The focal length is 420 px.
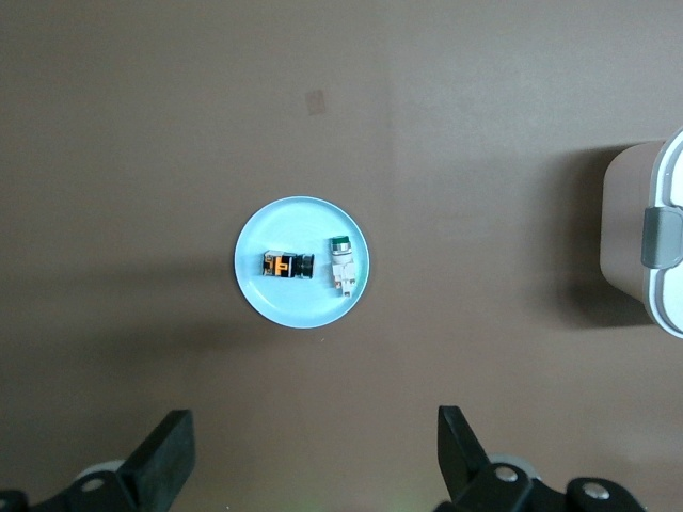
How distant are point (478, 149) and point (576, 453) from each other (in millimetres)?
494

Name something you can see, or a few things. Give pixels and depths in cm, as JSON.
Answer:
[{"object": "light blue plate", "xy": [304, 218], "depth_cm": 56.6}, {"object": "orange switch", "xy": [286, 266], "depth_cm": 55.3}, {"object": "white box", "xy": [667, 245], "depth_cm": 42.1}]

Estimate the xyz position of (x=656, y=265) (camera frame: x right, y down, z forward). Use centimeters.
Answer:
(32.5, 0.5, 42.7)

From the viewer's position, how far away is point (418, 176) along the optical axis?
1.838 feet

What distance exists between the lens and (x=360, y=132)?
54.9cm

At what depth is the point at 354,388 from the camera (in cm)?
62.1

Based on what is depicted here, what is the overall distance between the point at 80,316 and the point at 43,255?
10.0 cm

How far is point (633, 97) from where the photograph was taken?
21.16 inches

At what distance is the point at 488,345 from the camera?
1.990 ft

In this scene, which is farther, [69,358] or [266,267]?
[69,358]

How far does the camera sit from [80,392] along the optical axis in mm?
623

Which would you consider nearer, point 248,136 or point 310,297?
point 248,136

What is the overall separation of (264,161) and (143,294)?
0.26m

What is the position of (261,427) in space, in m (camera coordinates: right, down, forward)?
(-0.128, 0.256, 0.634)

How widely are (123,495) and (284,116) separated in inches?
20.09

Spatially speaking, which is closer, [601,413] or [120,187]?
[120,187]

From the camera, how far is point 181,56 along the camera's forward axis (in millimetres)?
531

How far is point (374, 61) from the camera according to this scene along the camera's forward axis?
531mm
